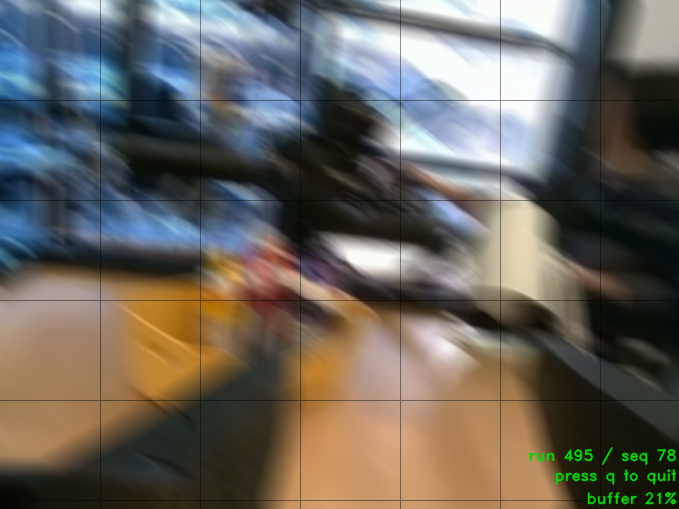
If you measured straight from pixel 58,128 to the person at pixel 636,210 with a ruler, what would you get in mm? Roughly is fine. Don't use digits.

three thousand one hundred ninety-seven millimetres

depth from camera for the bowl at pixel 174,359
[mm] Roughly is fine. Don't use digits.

three hundred ninety-seven millimetres

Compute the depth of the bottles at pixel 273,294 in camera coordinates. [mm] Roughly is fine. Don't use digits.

five hundred thirty-one millimetres

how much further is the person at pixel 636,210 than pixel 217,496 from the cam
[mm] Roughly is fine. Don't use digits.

seven hundred three millimetres

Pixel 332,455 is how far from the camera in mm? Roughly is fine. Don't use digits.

four hundred fourteen millimetres

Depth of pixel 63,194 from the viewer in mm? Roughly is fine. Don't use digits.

two thousand sixty-nine millimetres

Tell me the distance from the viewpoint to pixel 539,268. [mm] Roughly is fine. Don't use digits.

six hundred twenty millimetres

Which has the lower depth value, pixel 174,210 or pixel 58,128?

pixel 174,210

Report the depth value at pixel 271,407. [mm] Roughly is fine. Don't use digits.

eighty-five millimetres

